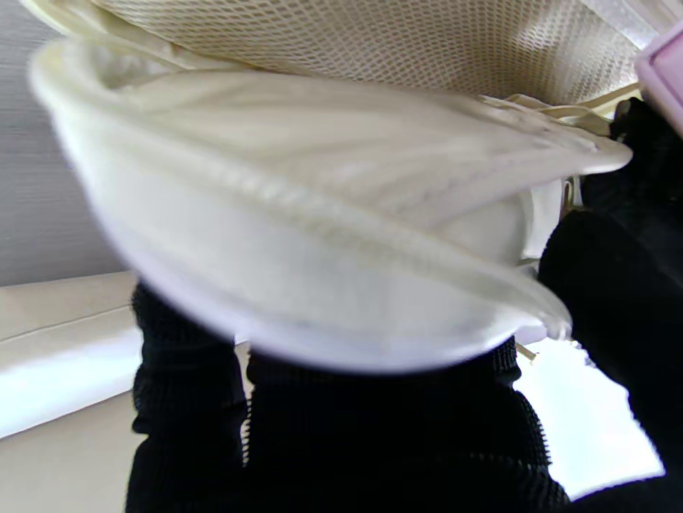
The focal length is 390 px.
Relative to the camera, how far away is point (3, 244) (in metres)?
0.274

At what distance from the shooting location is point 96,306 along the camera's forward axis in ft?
1.167

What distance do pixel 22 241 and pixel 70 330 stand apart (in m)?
0.095

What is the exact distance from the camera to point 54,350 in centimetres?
32.5

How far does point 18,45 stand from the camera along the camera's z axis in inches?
6.49

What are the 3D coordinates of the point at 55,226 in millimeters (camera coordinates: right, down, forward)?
(-193, -21, 274)

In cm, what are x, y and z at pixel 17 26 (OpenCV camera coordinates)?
(-12.8, -9.1, 15.9)

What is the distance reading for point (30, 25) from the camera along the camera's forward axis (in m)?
0.158

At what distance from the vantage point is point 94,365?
1.110 feet

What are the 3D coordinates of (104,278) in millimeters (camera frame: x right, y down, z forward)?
(-214, 19, 364)

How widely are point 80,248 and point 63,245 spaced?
1.2 cm

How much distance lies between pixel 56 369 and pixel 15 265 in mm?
87

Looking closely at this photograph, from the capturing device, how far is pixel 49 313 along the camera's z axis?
1.093ft

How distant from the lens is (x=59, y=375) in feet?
1.053

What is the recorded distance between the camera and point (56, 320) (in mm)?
334
